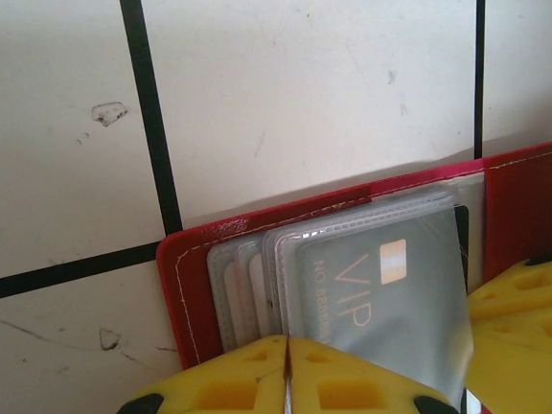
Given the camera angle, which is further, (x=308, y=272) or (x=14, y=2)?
(x=308, y=272)

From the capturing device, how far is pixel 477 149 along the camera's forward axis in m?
0.123

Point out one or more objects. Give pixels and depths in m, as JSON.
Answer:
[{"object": "grey card marked VIP", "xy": [380, 291], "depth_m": 0.098}]

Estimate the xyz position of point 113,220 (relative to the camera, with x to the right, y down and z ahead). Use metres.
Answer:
(-0.034, 0.003, 0.080)

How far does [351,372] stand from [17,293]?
67mm

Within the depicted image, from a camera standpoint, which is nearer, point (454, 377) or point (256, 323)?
point (256, 323)

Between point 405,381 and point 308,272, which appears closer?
point 405,381

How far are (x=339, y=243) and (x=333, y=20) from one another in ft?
0.180

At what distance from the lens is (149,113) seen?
79 millimetres

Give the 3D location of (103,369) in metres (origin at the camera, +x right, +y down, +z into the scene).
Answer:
(-0.038, 0.036, 0.084)

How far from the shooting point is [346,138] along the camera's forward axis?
10.1 cm

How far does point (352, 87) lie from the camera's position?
0.099 meters

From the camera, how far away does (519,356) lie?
0.094 metres

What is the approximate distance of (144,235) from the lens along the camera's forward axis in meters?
0.083

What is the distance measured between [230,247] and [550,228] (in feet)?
0.402

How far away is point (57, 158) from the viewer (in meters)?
0.074

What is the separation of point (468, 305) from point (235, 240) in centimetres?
8.1

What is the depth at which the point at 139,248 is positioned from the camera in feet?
0.272
